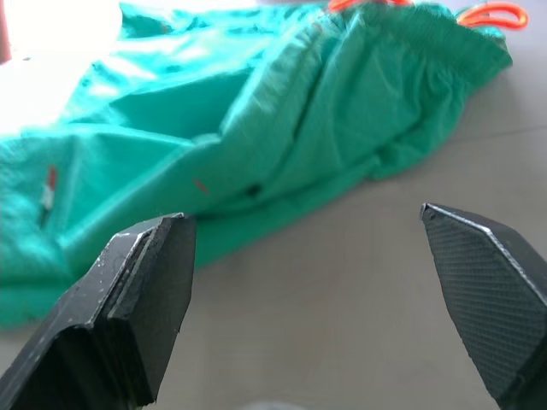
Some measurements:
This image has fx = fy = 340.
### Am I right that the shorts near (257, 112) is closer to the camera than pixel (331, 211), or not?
Yep

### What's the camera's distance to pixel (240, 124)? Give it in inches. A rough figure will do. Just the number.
6

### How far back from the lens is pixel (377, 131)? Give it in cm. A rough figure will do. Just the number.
21

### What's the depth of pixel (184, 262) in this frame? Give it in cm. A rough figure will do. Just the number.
9

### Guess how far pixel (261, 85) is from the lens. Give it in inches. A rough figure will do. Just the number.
7

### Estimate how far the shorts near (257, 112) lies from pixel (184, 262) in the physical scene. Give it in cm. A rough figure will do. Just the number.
10

